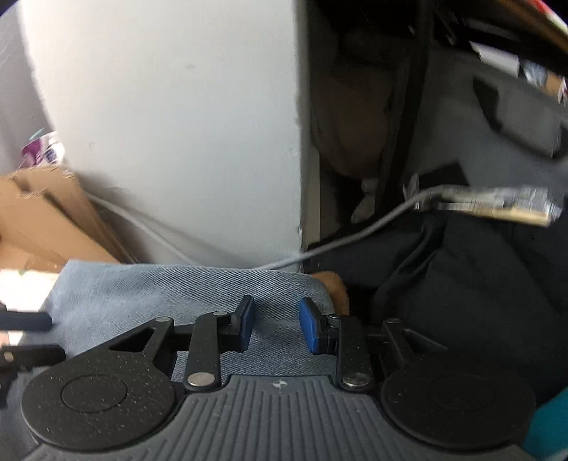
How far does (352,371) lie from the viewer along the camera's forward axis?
0.061m

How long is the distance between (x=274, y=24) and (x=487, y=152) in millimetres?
301

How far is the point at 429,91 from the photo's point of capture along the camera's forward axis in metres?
0.261

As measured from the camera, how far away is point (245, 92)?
0.146m

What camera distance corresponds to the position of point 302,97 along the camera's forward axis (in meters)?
0.163

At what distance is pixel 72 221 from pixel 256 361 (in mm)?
234

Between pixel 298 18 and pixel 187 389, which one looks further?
pixel 298 18

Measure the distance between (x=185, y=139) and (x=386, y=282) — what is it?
205 mm

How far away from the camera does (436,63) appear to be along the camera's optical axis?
239 millimetres

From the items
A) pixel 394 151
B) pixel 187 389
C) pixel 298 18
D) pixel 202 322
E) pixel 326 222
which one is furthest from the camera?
pixel 326 222

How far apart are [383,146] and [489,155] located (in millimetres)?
167

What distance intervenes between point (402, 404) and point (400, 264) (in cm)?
20.7

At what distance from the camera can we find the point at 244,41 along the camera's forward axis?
121 mm

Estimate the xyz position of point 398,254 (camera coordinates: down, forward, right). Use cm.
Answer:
(1.3, 23.9, 11.2)

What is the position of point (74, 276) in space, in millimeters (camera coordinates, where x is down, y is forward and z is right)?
(27, 158, -160)

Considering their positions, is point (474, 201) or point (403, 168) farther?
point (403, 168)

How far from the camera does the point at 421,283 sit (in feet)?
0.680

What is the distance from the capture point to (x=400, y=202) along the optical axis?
35.0 cm

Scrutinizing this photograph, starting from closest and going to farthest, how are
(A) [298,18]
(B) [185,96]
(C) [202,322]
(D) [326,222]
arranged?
(C) [202,322]
(A) [298,18]
(B) [185,96]
(D) [326,222]

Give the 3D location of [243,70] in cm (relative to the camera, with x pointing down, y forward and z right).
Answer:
(-10.2, 13.5, -2.3)

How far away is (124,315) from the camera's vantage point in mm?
146

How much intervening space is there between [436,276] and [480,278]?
4.1 centimetres

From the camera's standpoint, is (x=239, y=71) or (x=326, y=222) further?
(x=326, y=222)
